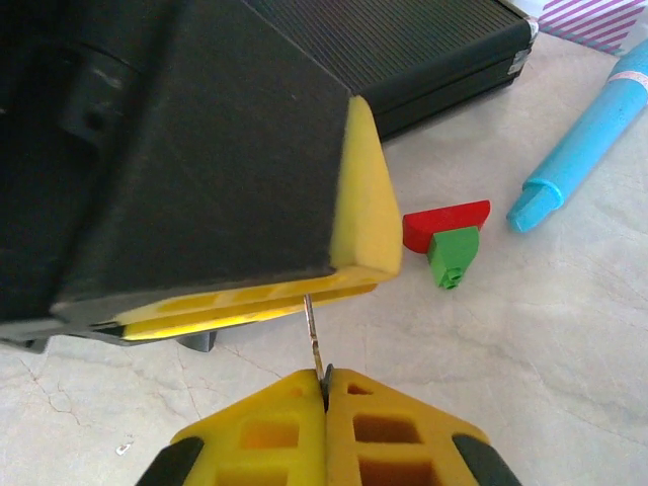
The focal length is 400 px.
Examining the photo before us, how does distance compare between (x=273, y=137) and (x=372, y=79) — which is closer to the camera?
(x=273, y=137)

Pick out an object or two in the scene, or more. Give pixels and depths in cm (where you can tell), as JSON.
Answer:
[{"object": "thin silvery key", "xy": [315, 339]}, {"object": "closed black case", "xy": [425, 52], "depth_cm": 32.3}]

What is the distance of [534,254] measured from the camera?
11.79 inches

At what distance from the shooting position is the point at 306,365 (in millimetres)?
273

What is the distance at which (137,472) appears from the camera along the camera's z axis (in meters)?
0.249

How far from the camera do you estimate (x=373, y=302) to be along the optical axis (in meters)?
0.292

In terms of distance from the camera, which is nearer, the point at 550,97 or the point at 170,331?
the point at 170,331

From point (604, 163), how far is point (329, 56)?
25.0 cm

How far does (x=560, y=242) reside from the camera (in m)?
0.302

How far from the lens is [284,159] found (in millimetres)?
61

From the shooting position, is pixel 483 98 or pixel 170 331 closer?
pixel 170 331

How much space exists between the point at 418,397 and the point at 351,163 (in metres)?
0.229

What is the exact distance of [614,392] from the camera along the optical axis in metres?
0.250

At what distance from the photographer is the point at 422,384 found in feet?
0.858

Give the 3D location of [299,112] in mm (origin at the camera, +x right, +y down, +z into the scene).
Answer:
(-3, -22, 66)

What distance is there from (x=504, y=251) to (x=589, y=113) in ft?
0.465

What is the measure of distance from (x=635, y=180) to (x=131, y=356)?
0.420 metres

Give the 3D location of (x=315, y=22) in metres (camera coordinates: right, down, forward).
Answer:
(-0.003, -0.198, 0.354)
